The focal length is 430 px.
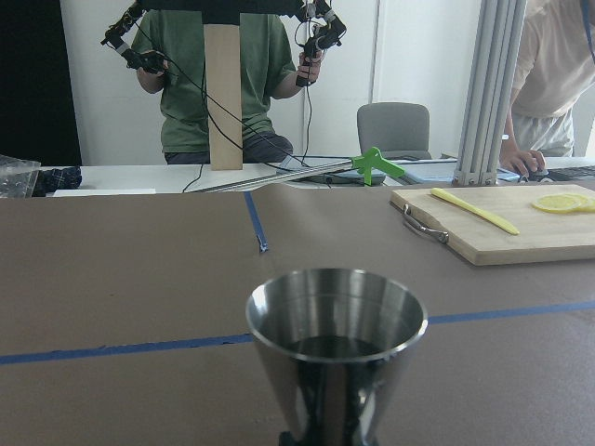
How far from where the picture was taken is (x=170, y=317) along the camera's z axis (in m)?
0.348

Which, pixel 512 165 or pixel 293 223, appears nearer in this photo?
pixel 293 223

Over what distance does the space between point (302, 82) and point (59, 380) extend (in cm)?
134.5

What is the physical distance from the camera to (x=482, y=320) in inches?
13.94

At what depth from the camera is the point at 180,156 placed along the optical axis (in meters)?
1.520

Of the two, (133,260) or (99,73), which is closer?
(133,260)

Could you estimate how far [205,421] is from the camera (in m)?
0.248

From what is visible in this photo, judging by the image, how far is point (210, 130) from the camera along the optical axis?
4.060 feet

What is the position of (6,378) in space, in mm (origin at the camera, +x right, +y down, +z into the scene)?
(-187, 99, 276)

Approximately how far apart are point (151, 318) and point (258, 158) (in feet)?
3.961

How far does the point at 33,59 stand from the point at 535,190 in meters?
2.269

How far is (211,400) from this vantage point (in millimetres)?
263

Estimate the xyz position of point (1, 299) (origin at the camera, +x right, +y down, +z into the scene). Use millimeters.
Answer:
(-254, 64, 368)

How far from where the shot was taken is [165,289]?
0.390 m

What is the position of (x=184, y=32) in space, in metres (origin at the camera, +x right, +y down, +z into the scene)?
(-0.382, -0.652, 1.454)

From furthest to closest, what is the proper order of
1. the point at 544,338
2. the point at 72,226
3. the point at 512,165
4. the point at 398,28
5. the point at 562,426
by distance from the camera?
the point at 398,28 → the point at 512,165 → the point at 72,226 → the point at 544,338 → the point at 562,426

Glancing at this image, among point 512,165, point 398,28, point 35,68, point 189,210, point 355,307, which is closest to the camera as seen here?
point 355,307

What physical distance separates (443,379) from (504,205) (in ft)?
1.267

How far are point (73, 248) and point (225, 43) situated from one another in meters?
0.872

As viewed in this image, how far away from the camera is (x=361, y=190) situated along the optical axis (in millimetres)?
718

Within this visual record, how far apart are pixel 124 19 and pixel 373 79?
1.699m

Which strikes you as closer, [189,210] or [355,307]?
[355,307]

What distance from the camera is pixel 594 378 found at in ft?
0.946
